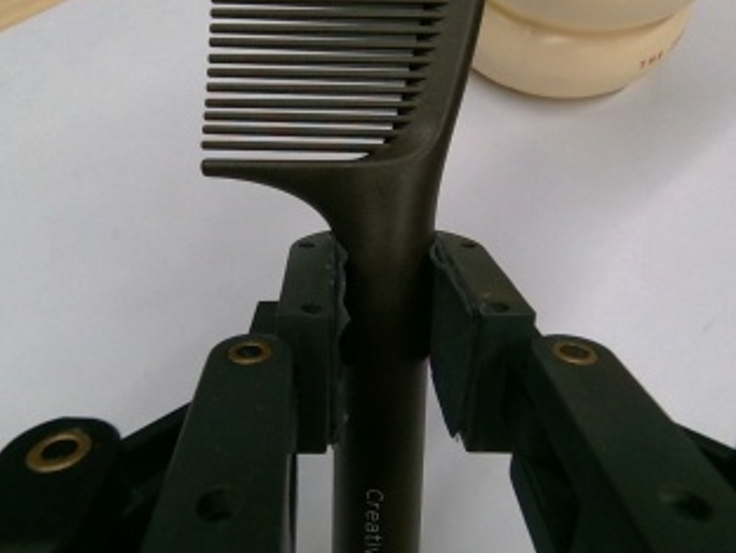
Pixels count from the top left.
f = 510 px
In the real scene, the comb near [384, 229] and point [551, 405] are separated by 5 centimeters, point to point.
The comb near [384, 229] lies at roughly 10 centimeters from the camera.
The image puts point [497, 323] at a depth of 8 centimeters.
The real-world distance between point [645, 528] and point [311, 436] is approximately 5 centimeters.
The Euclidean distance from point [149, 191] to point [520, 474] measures 17 centimeters.
